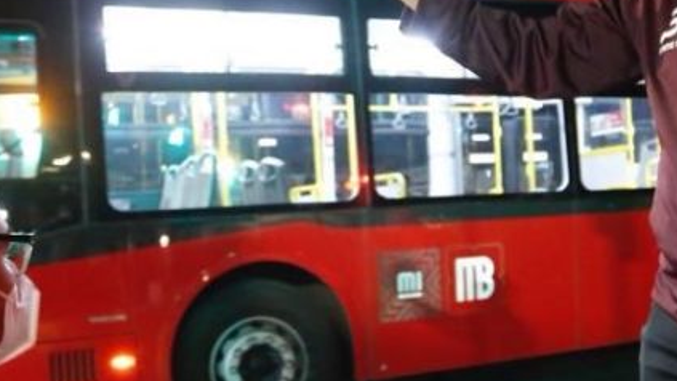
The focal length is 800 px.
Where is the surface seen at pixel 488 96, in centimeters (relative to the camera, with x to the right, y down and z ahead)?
(102, -64, 535)

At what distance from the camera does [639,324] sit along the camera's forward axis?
5697mm

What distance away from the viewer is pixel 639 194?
571 cm

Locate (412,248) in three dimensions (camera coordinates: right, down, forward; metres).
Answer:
(0.46, 0.36, 5.03)

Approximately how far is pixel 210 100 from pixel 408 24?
2775 millimetres

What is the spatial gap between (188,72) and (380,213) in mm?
1449

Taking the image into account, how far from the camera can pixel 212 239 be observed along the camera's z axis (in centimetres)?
464

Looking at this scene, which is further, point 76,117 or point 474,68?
point 76,117

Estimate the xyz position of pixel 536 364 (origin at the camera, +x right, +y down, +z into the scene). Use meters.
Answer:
(1.60, 1.40, 6.47)

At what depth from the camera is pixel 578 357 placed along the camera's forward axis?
6.62 metres

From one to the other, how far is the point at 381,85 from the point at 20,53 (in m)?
2.13

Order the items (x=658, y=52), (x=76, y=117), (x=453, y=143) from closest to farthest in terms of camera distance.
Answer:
(x=658, y=52), (x=76, y=117), (x=453, y=143)

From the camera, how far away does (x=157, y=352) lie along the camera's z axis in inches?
179

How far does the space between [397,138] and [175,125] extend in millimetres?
1391

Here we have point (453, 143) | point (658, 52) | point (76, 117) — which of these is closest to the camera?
point (658, 52)

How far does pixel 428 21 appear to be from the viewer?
80.0 inches

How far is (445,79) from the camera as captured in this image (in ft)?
16.9

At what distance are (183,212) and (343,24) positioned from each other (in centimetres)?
153

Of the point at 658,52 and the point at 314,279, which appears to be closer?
the point at 658,52

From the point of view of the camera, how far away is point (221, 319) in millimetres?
4674

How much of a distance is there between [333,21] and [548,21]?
296 centimetres

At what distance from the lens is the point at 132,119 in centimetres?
454
